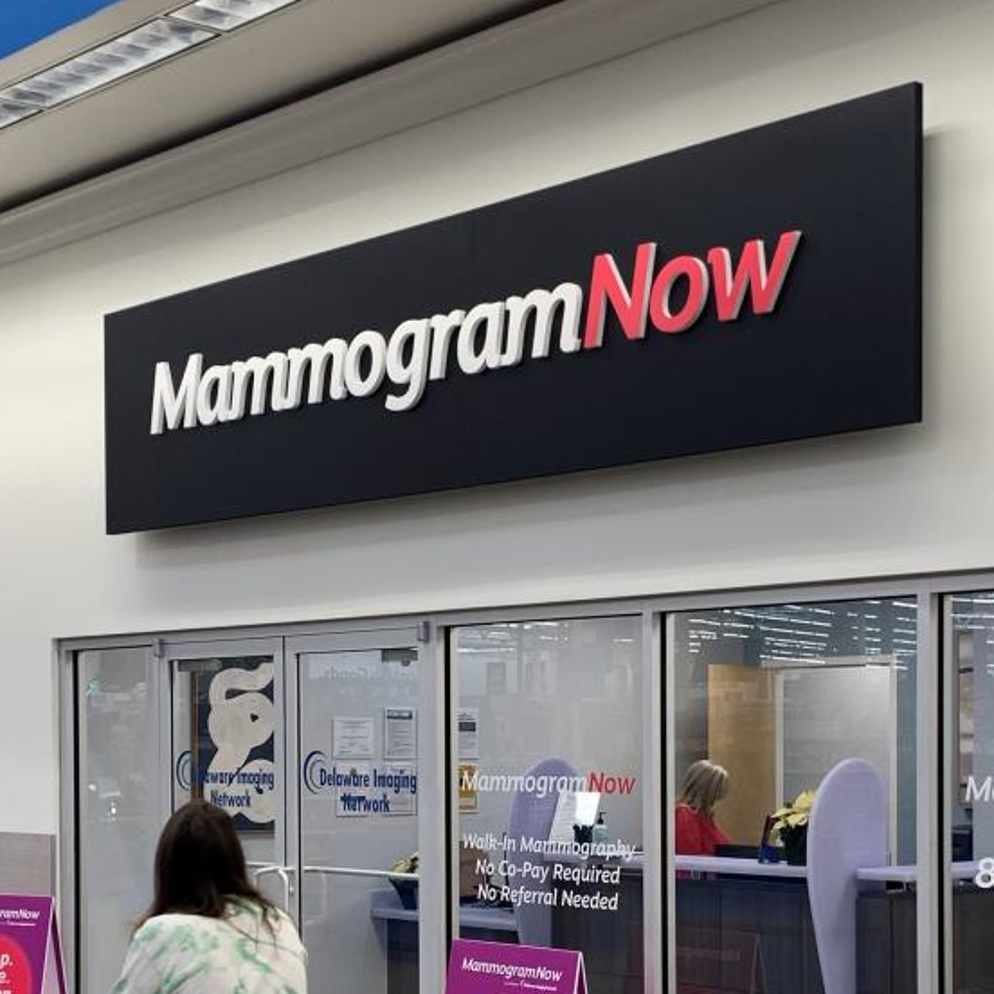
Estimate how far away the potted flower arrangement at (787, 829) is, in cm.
618.8
